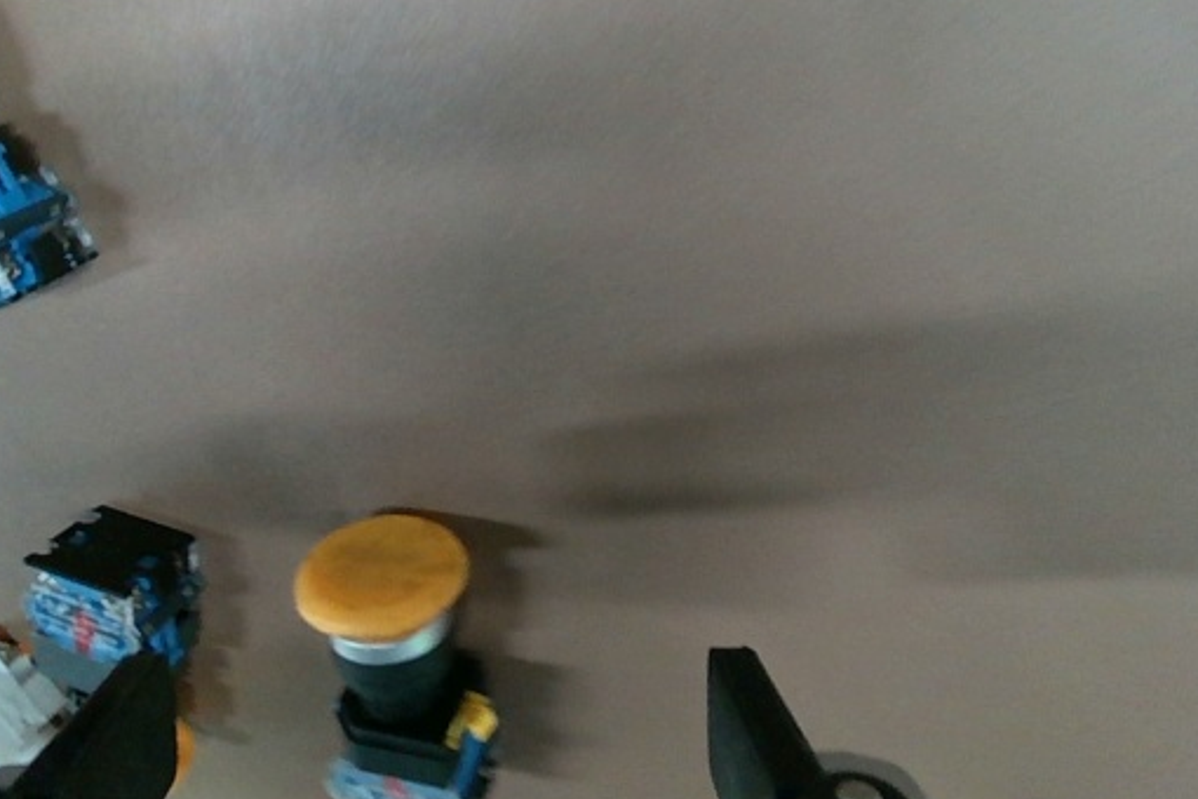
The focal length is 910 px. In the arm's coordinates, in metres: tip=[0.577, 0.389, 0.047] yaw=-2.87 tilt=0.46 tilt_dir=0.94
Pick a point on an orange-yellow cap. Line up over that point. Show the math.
Orange-yellow cap: at (384, 579)
Going straight down, the gripper lands at: (532, 514)
Error right in the picture ≈ -0.026 m
Error up in the picture ≈ -0.006 m
Picture right, in the arm's axes = (cos(yaw), sin(yaw)) = (cos(-2.87), sin(-2.87)) = (-0.963, -0.268)
Picture up, in the arm's axes = (-sin(yaw), cos(yaw)) = (0.268, -0.963)
Move = error right · picture right + error up · picture up = -0.026 · (-0.963, -0.268) + (-0.006) · (0.268, -0.963) = (0.023, 0.013) m
Goal = tip + move = (0.577, 0.389) + (0.023, 0.013) = (0.600, 0.402) m
Distance to move = √(0.023² + 0.013²) = 0.026 m
Already lined up (within 0.02 m)? 0.026 ≥ 0.02, so no
